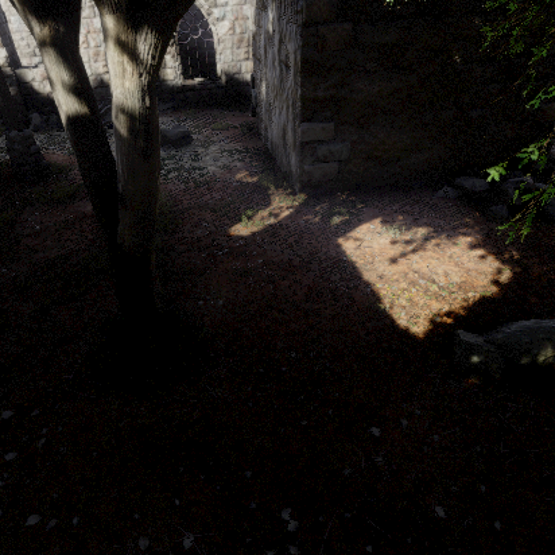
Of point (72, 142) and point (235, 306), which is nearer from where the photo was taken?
point (72, 142)

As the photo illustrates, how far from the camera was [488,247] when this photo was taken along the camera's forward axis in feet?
25.0

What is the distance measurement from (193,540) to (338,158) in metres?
7.91

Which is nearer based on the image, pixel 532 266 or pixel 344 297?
pixel 344 297

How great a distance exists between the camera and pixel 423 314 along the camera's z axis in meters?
6.08

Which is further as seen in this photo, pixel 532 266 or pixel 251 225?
pixel 251 225

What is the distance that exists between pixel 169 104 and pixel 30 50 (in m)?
8.39

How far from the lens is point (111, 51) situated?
10.9ft

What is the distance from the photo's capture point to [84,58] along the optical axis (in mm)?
17177

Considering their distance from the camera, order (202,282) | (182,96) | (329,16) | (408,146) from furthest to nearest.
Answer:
(182,96) > (408,146) > (329,16) > (202,282)

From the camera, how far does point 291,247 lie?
7.89 meters

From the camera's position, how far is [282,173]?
10.6 m

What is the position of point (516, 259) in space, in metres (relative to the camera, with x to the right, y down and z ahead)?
(3.88, -0.28, 7.27)

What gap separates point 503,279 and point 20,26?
76.3 ft

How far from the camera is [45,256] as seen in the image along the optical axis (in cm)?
805

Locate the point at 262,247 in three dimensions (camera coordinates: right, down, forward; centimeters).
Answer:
(-30, -54, 793)

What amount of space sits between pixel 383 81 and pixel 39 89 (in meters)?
15.0

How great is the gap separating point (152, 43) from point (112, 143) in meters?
12.5

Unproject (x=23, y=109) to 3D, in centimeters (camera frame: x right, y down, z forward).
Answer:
(-1031, -677, 1741)

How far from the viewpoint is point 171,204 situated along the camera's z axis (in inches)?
371

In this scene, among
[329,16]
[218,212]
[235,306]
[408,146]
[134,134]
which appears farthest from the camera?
[408,146]

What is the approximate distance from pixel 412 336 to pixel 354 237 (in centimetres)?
283

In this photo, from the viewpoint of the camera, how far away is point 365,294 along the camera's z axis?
658 centimetres
